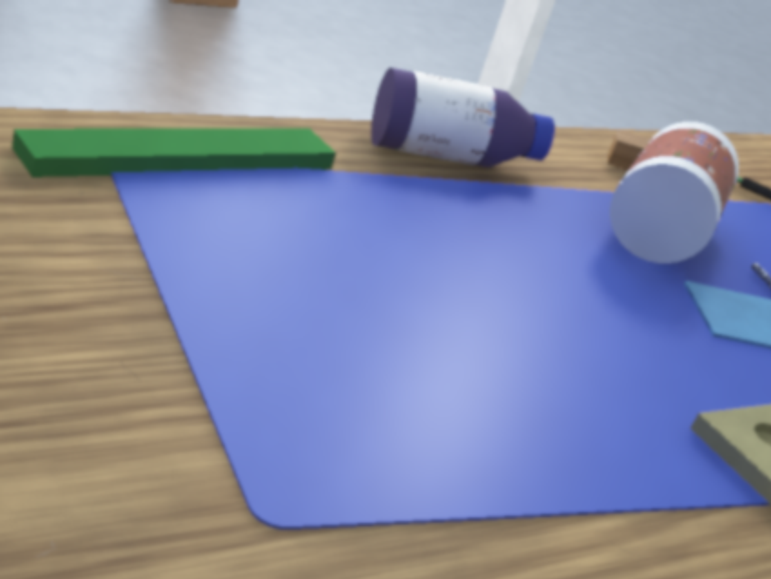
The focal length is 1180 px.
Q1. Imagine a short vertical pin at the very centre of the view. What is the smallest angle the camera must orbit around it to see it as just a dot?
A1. about 62°

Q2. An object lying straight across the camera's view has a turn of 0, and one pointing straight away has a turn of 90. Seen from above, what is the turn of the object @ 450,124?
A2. about 8°

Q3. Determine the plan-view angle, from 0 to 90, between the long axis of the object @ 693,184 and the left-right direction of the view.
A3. about 68°

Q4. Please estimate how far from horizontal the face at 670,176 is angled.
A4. about 90°

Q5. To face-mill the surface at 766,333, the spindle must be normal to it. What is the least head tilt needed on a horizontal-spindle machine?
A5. about 90°

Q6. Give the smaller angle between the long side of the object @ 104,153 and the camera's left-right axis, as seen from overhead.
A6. about 34°

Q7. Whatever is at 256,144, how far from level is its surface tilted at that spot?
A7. about 1°

